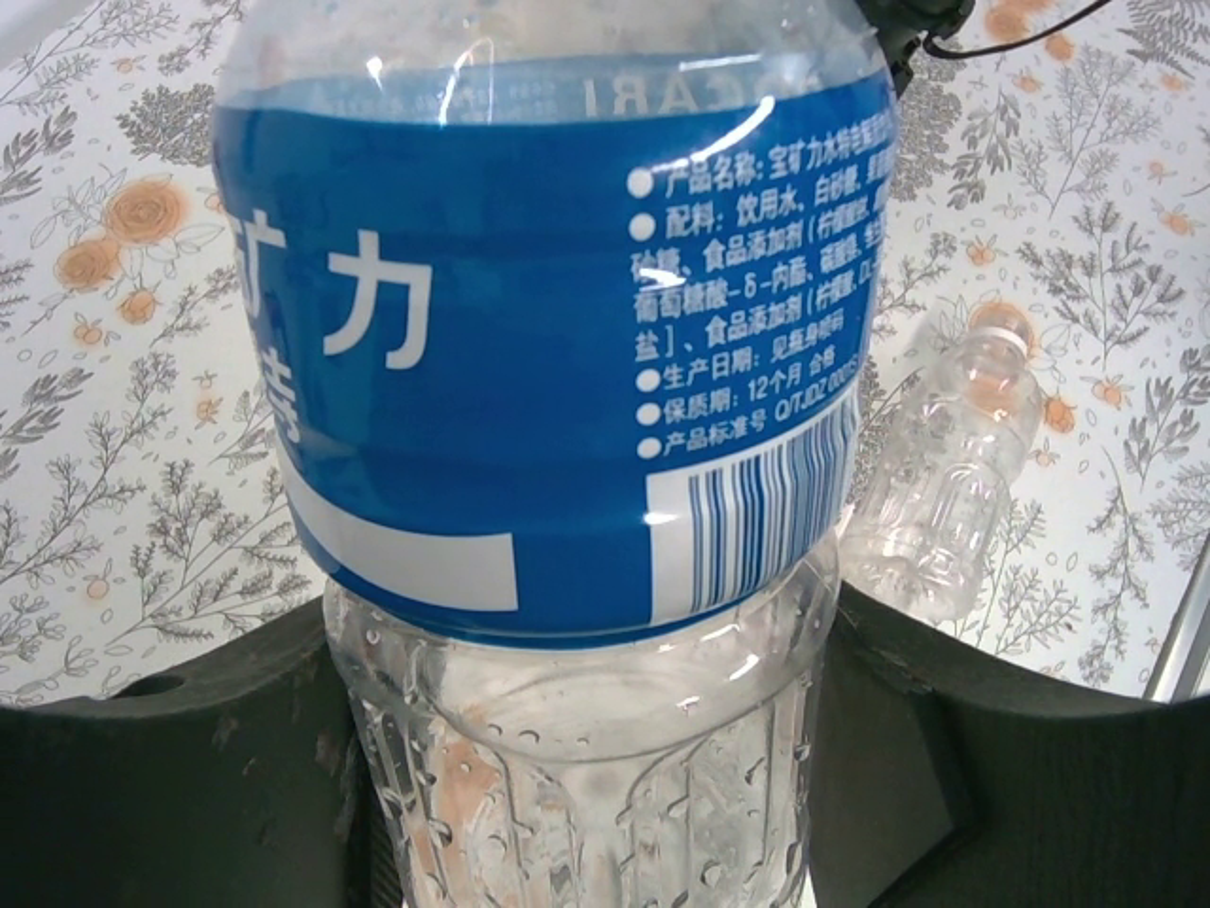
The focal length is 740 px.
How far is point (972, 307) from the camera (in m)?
0.431
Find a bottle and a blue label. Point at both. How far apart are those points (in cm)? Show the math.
Bottle: pixel (931, 511), depth ≈ 38.9 cm
Blue label: pixel (560, 350), depth ≈ 5.4 cm
Offset in the image plane ≈ 18.2 cm
Depth offset = 38.9 - 5.4 = 33.5 cm
Total distance = sqrt(offset in the image plane^2 + depth offset^2) = sqrt(18.2^2 + 33.5^2) = 38.1 cm
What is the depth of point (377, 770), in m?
0.099
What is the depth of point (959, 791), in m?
0.062
